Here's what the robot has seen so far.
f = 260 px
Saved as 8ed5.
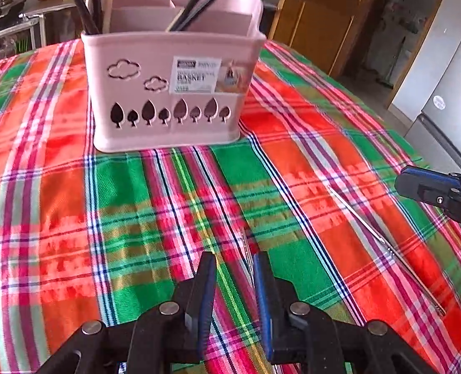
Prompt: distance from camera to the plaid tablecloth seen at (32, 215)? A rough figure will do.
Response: about 155 millimetres

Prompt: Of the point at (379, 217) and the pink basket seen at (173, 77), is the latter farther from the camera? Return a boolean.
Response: false

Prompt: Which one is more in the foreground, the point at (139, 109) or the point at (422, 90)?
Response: the point at (139, 109)

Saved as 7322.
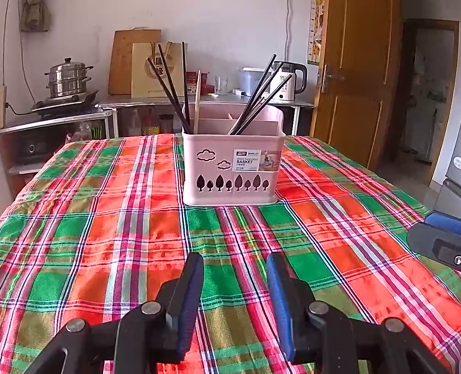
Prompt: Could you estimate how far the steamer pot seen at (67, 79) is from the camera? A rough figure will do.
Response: about 1110 millimetres

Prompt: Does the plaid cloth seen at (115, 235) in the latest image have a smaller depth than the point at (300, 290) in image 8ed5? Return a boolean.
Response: false

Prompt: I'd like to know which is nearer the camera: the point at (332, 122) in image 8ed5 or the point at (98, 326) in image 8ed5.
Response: the point at (98, 326) in image 8ed5

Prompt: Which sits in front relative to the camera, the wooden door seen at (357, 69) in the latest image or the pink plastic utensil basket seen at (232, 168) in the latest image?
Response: the pink plastic utensil basket

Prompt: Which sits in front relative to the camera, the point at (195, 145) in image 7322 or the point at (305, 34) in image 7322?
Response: the point at (195, 145) in image 7322

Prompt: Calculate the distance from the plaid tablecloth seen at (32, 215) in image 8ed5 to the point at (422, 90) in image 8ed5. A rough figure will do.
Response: about 3025 millimetres

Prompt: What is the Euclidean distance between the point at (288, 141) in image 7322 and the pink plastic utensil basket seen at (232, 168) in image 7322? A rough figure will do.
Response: about 395 millimetres

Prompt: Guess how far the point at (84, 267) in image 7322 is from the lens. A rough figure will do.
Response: about 243 millimetres

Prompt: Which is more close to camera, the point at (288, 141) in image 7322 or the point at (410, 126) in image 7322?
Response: the point at (288, 141) in image 7322

